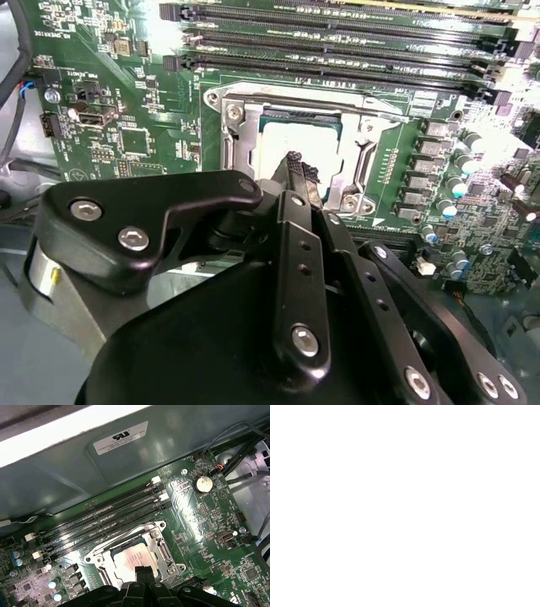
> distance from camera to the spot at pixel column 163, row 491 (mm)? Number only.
187
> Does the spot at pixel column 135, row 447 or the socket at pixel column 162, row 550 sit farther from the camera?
socket at pixel column 162, row 550
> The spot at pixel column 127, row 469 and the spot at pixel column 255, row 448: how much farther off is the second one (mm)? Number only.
65
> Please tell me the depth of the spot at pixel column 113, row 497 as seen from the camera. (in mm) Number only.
195
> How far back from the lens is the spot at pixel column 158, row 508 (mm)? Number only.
193
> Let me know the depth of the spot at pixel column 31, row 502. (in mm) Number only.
133
